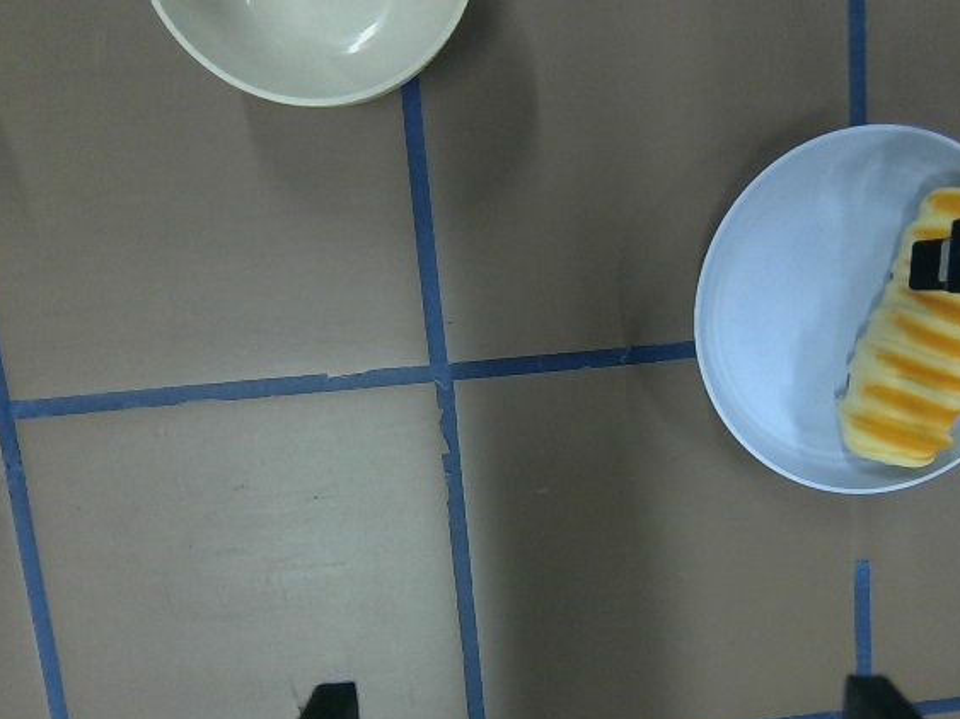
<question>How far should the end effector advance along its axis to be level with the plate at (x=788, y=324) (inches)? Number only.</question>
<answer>11.9</answer>
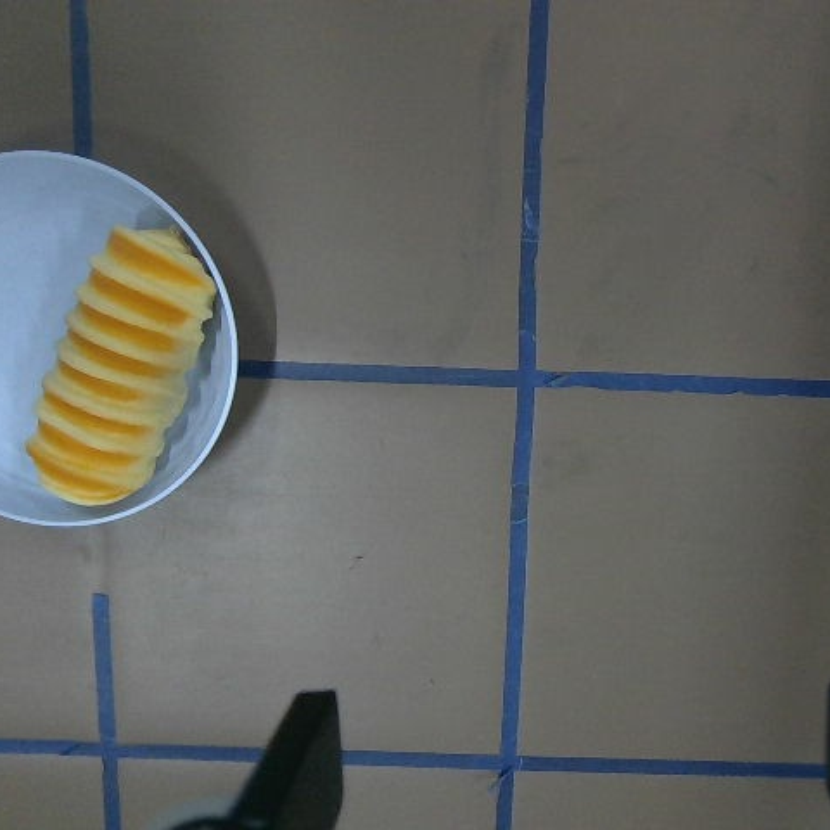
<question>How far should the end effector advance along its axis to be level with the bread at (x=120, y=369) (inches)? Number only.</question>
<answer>10.2</answer>
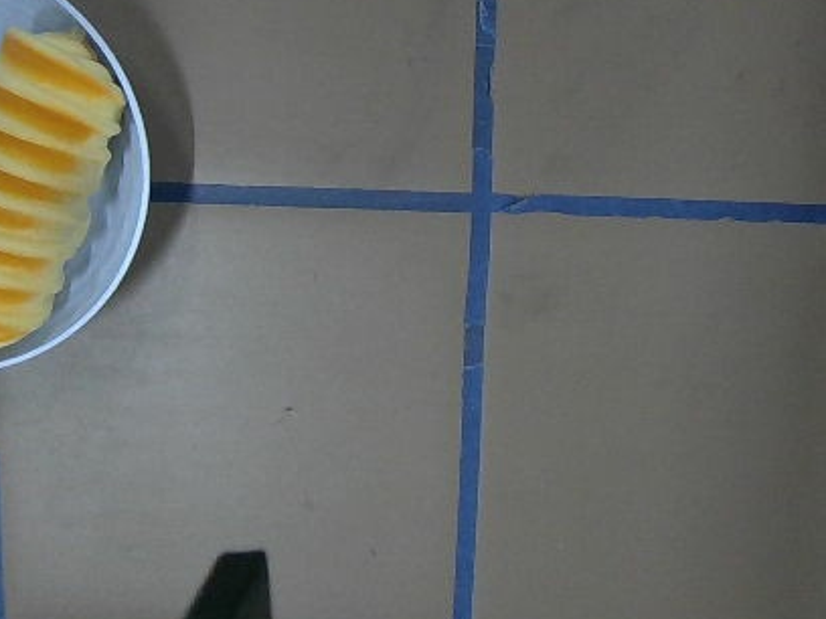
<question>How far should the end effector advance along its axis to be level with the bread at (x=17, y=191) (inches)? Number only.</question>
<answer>10.5</answer>
